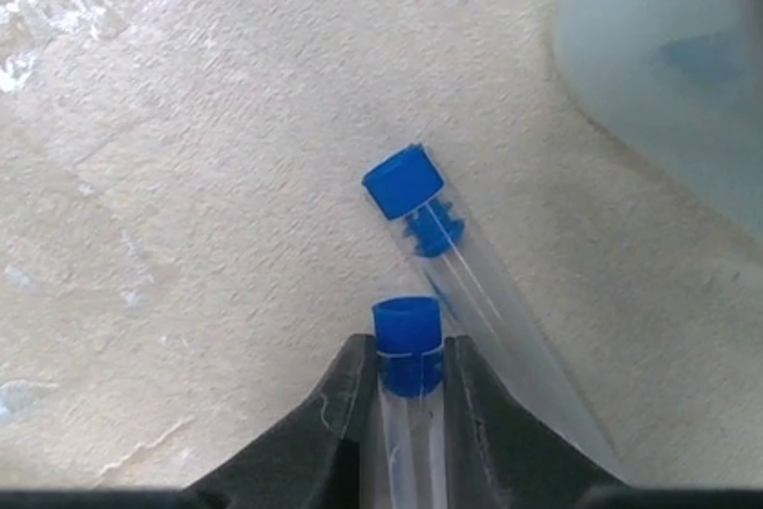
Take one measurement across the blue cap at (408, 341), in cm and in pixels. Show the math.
Actual size ~ 1.9 cm
Edge pixels: (405, 297), (413, 397)
Size in the image = sqrt((413 - 405)**2 + (397 - 297)**2) = 100 px
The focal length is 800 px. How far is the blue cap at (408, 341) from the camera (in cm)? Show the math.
Depth = focal length * actual size / size in the image = 800 * 1.9 / 100 = 15.2 cm
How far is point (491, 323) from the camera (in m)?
0.158
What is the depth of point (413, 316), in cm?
14.9
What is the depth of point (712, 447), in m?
0.166
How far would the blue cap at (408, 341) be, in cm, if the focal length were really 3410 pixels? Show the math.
Depth = focal length * actual size / size in the image = 3410 * 1.9 / 100 = 64.8 cm
